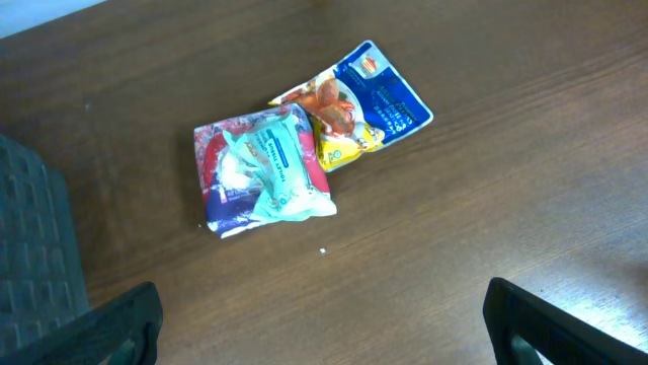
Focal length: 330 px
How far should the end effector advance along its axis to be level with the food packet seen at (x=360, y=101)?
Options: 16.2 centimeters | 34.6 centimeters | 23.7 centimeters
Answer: 34.6 centimeters
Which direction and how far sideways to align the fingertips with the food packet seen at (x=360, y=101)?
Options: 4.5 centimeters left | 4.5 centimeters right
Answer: 4.5 centimeters right
